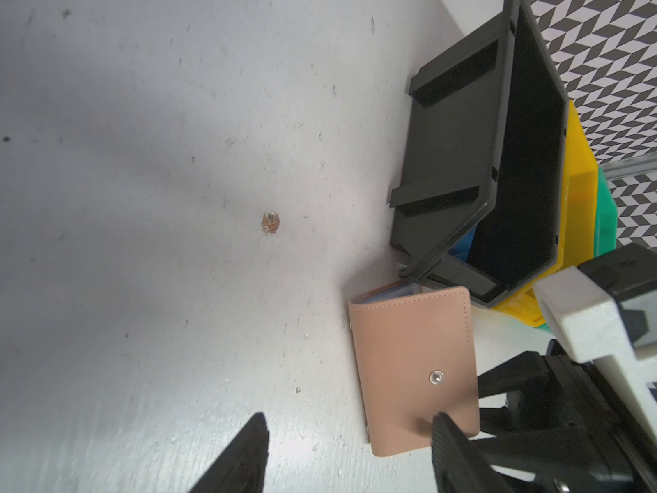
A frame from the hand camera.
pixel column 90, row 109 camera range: 118 mm.
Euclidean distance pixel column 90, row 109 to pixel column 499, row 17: 245 mm.
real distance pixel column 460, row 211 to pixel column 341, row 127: 94 mm.
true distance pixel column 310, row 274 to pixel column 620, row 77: 663 mm.
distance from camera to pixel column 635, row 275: 111 mm.
